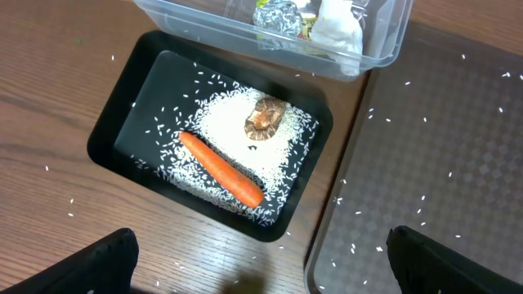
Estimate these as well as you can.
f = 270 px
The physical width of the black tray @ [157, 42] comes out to 0.282 m.
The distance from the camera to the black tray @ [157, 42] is 0.364 m.
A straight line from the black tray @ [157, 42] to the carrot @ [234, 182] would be 0.221 m long.
